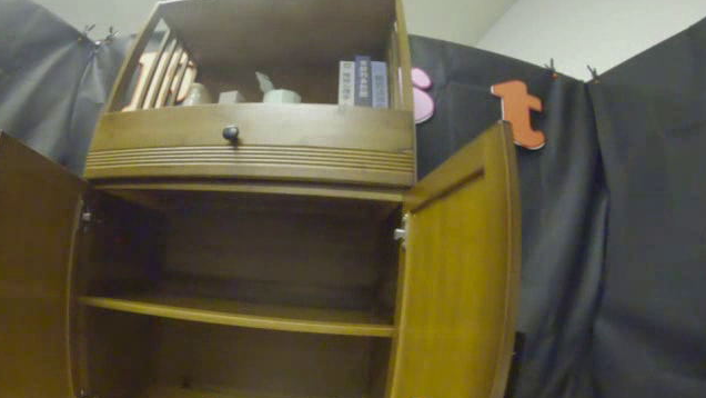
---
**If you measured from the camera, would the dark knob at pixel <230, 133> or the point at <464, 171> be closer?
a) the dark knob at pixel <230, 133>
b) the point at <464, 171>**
b

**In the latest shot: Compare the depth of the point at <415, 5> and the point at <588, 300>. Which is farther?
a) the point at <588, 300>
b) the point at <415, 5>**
b

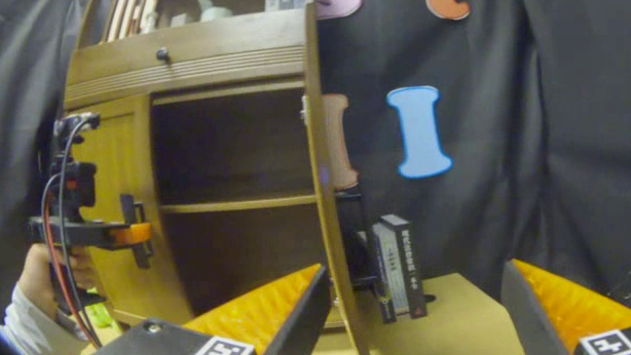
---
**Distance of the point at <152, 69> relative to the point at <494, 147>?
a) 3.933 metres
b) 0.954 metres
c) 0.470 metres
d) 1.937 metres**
b

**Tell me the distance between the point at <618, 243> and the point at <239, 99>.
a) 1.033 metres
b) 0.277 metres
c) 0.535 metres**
a

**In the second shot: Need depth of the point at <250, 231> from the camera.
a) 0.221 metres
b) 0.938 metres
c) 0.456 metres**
b

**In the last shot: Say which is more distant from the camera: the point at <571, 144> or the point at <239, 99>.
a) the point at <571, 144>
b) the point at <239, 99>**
a

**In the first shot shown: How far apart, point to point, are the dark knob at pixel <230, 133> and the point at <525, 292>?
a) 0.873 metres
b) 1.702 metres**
a

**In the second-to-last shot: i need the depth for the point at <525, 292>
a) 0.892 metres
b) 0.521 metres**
a

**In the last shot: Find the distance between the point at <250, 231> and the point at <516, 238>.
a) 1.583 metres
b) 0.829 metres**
b

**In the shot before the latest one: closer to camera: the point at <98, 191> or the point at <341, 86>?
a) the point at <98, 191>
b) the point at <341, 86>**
a

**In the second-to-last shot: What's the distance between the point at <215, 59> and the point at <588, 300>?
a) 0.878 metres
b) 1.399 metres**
b

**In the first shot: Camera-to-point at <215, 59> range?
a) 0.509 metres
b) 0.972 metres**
b

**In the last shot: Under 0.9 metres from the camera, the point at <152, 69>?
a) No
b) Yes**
b

